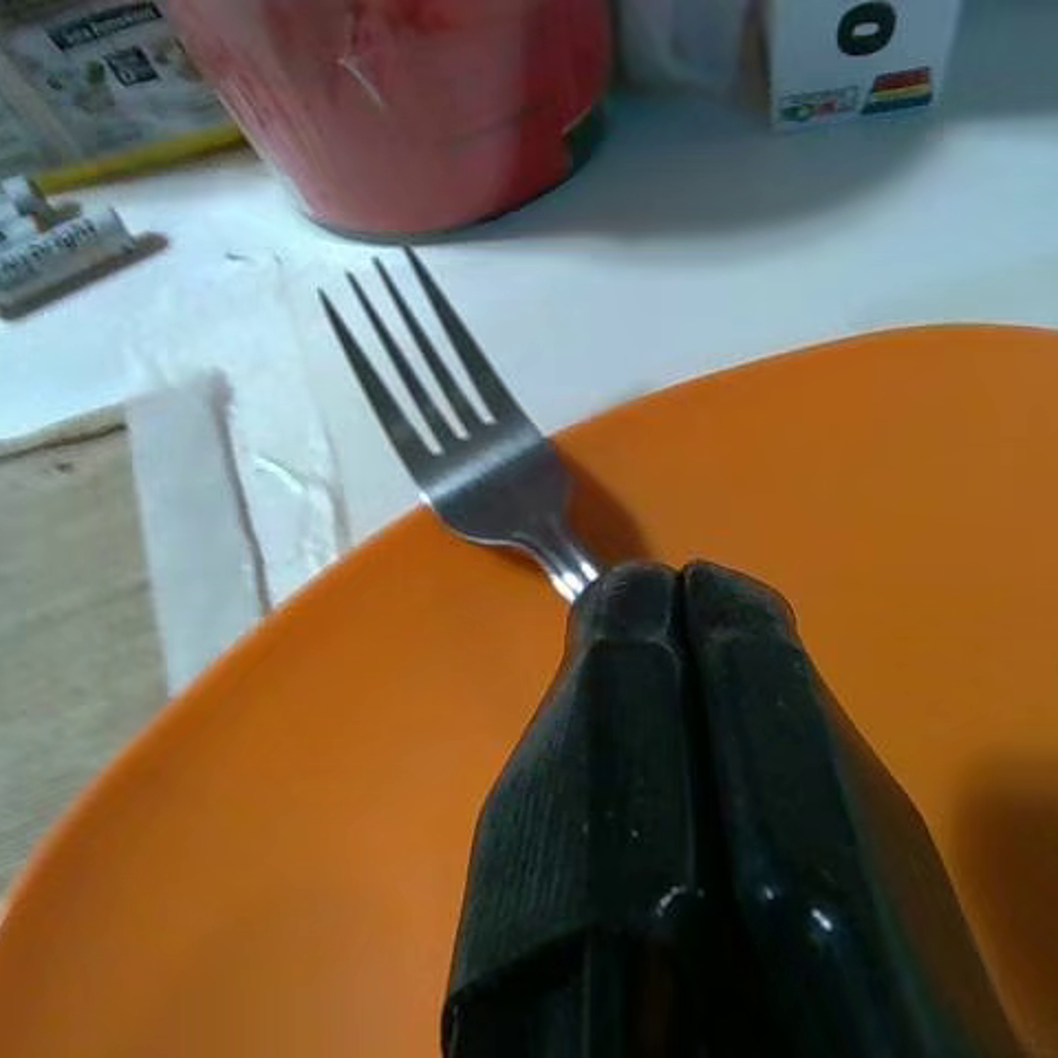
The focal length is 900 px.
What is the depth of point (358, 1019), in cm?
12.4
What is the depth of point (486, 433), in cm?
18.5
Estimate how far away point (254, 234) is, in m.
0.26
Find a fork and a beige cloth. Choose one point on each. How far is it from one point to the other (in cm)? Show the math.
Fork: pixel (490, 474), depth ≈ 17.3 cm
Beige cloth: pixel (25, 666), depth ≈ 18.1 cm
Difference across the image ≈ 10.2 cm
Depth difference = 18.1 − 17.3 = 0.8 cm
Total distance = √(difference across the image² + depth difference²) = √(10.2² + 0.8²) = 10.2 cm
